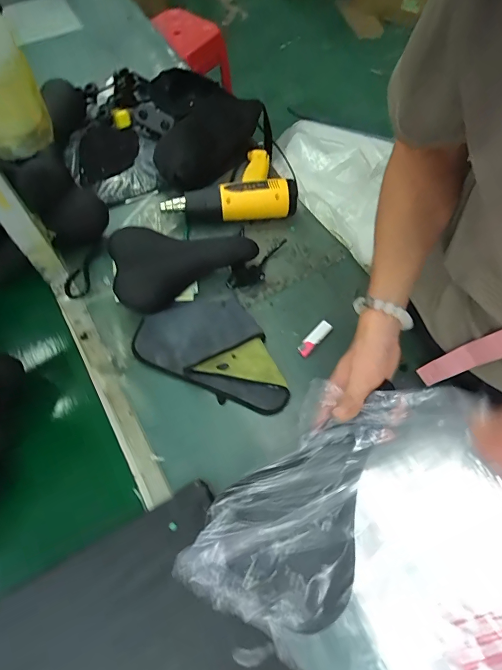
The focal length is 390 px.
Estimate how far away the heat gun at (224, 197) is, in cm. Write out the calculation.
Endpoints: (159, 206), (298, 192)
Actual span ≈ 28.9 cm
Span in the image = √((298 - 159)² + (206 - 192)²) = 140 px
Depth = focal length · actual span / span in the image = 390 · 28.9 / 140 = 80.5 cm
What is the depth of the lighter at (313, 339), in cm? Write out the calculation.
Endpoints: (329, 323), (300, 354)
Actual span ≈ 7.6 cm
Span in the image = √((329 - 300)² + (354 - 323)²) = 42 px
Depth = focal length · actual span / span in the image = 390 · 7.6 / 42 = 70.6 cm
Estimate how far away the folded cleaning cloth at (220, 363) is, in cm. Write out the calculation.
Endpoints: (140, 320), (289, 399)
Actual span ≈ 29.1 cm
Span in the image = √((289 - 140)² + (399 - 320)²) = 169 px
Depth = focal length · actual span / span in the image = 390 · 29.1 / 169 = 67.2 cm
